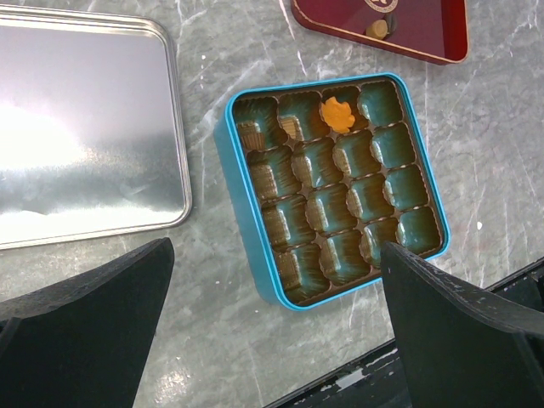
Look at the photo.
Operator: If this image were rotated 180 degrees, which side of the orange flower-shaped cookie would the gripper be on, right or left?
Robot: right
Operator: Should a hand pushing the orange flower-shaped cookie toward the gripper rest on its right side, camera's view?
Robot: yes
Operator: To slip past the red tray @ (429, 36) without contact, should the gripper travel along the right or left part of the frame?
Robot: left
